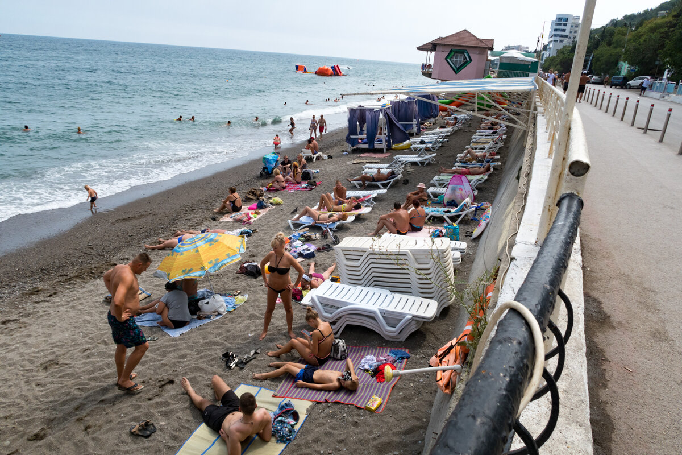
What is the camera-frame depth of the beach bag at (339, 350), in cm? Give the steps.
Edge pixels: (338, 338), (338, 360)
Physical size across the line of sight ≈ 25.0 cm
Size in the image = 360 - 338 = 22 px
Focal length ≈ 410 px
Distance from the camera = focal length · physical size / size in the image = 410 · 25.0 / 22 = 465.9 cm
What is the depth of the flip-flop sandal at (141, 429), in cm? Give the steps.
Edge pixels: (129, 429), (156, 429)
Physical size across the line of sight ≈ 26.9 cm
Size in the image = 156 - 129 = 27 px
Distance from the camera = focal length · physical size / size in the image = 410 · 26.9 / 27 = 408.5 cm
